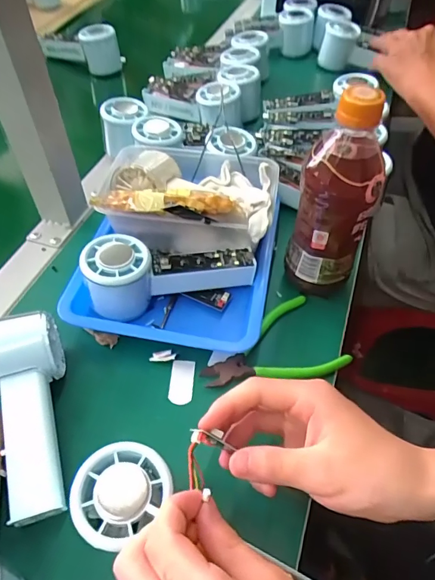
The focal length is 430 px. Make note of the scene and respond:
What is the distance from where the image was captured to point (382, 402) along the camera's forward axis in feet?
1.492

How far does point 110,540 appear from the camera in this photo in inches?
9.23

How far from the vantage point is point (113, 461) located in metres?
0.258

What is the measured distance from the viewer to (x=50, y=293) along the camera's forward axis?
16.77 inches

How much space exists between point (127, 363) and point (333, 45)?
2.036 ft

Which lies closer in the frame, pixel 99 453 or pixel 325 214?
pixel 99 453

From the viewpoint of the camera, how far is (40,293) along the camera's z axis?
1.378ft

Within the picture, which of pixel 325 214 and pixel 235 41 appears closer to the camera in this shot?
pixel 325 214

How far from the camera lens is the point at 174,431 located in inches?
13.01

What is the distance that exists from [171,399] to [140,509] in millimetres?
110

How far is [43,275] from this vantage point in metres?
0.426

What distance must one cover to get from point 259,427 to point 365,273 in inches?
17.48

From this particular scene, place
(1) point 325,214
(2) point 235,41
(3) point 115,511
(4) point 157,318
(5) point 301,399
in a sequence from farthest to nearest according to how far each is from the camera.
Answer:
(2) point 235,41 > (4) point 157,318 > (1) point 325,214 > (5) point 301,399 > (3) point 115,511

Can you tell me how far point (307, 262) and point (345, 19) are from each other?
54.2cm

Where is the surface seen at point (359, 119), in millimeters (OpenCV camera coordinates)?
(93, -112, 283)

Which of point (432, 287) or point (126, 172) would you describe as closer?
point (126, 172)

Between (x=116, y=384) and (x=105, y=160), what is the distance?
12.66 inches

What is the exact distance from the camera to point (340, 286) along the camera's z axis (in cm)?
39.7

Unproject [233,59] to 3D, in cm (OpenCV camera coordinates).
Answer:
(2.3, -32.4, 60.2)

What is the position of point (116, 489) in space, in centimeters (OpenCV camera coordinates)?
(-5.8, 11.6, 24.8)

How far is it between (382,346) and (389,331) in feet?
0.165

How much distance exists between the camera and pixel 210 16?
1088 millimetres

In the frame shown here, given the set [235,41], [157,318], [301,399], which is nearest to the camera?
[301,399]
